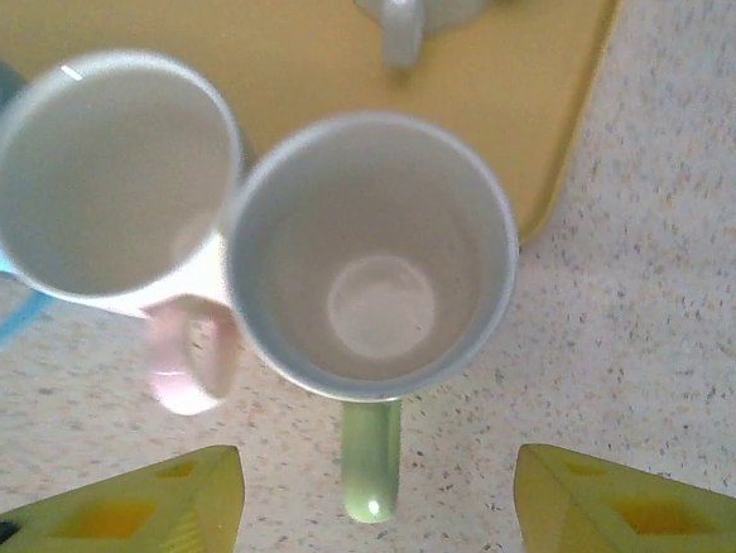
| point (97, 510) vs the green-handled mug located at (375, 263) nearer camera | point (97, 510) |
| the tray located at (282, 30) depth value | 0.273 meters |
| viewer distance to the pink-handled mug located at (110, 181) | 0.196 meters |
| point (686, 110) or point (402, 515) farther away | point (686, 110) |
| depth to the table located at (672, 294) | 0.228 meters |
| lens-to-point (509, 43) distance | 0.261 meters |
